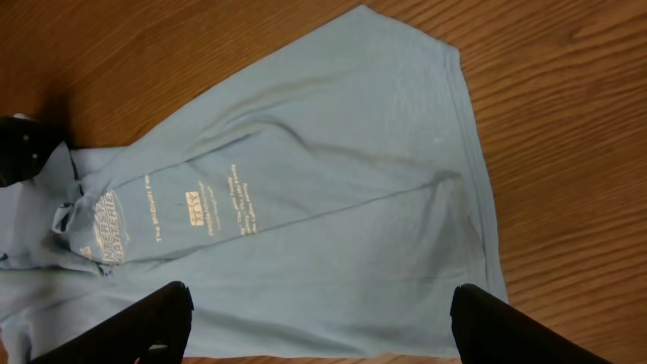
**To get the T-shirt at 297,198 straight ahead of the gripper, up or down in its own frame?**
Down

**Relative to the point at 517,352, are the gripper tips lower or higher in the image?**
Higher

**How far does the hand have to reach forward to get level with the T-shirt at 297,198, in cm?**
24.5 centimeters

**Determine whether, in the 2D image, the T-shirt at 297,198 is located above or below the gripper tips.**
Above

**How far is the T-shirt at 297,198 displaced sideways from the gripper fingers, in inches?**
Left by 1.0 inches

